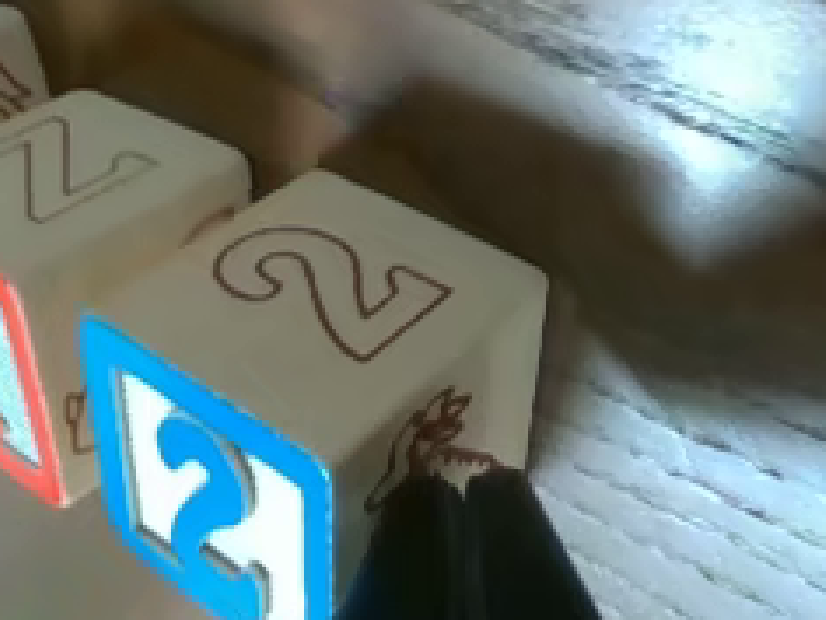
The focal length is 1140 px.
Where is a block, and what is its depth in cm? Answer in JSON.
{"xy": [313, 355], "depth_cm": 8.9}
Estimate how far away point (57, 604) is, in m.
0.216
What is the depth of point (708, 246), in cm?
9.0
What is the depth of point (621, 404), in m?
0.103
